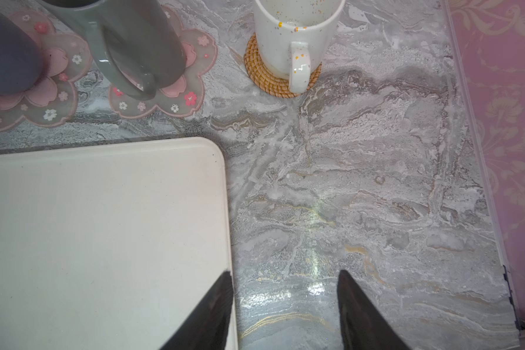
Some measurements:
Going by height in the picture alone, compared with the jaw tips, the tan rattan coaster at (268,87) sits higher.
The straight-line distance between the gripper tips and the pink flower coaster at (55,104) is 13.8 inches.
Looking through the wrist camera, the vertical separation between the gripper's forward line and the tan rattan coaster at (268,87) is 2.3 inches up.
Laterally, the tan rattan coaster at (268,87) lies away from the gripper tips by 0.6 inches left.
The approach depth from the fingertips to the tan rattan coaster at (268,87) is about 8.8 inches.
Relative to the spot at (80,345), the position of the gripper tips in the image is higher.
